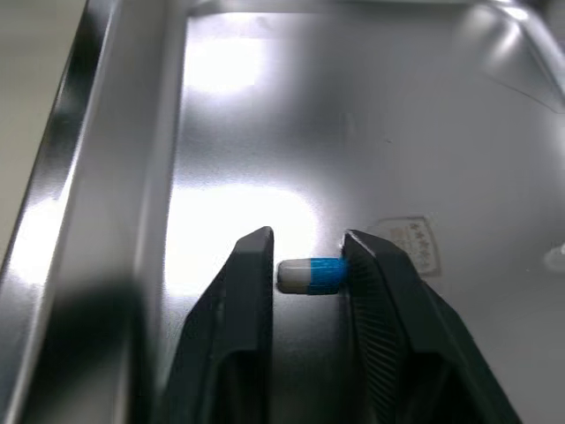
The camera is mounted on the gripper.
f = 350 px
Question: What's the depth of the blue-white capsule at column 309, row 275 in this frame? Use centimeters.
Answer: 9.7 cm

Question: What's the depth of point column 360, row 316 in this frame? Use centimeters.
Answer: 8.4 cm

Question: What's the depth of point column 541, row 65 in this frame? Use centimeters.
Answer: 15.1 cm

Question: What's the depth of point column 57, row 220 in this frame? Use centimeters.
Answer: 8.1 cm

